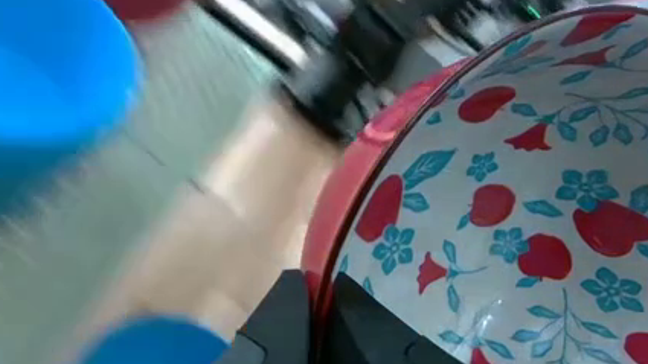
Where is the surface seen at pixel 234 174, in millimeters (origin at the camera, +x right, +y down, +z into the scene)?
(-91, -7, 488)

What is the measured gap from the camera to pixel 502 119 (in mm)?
145

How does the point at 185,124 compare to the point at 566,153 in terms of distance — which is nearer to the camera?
the point at 566,153

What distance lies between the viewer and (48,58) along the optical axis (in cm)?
19.9

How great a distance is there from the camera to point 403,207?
142 millimetres

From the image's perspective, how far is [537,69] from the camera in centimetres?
13.4

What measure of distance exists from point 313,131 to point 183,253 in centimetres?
29.0

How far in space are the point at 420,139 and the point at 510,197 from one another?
43 mm

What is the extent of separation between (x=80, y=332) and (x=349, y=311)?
10.52 inches

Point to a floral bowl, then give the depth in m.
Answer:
[548, 209], 0.162 m

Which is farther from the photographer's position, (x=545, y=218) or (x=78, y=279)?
(x=78, y=279)

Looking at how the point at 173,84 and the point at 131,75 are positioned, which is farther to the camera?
the point at 173,84

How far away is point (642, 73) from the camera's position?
13.7 centimetres

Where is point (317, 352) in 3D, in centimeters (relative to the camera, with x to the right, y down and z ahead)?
(-0.1, 3.2, 9.0)

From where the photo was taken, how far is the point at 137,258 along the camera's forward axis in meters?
0.353

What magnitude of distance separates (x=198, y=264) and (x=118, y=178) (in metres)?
0.099

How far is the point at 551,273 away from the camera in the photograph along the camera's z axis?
163mm

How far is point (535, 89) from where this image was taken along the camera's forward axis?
0.459 ft
